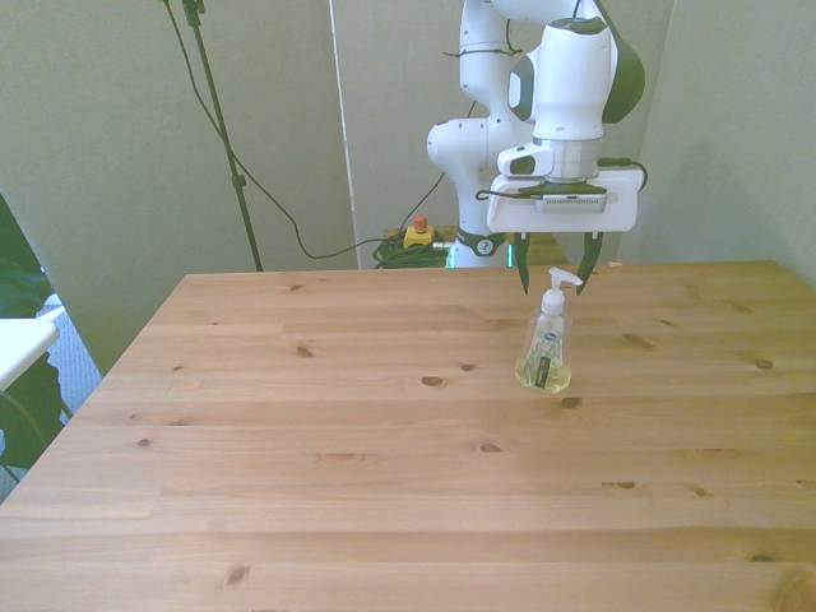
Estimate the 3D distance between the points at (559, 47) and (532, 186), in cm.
16.1
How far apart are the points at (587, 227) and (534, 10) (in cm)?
36.0
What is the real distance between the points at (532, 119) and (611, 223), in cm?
17.4
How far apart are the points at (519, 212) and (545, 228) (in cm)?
4.3
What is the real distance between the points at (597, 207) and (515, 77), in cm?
20.1
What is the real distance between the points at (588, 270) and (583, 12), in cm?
37.3
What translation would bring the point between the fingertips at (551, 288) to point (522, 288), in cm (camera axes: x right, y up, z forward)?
-4.5, 0.0, -0.8
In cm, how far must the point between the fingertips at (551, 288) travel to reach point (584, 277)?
5.0
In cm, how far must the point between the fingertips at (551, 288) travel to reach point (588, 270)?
5.8
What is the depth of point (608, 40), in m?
0.575
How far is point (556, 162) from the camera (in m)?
0.624
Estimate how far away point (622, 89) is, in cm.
66.5
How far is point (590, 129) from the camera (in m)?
0.608
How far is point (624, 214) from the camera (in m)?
0.669
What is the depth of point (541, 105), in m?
0.616
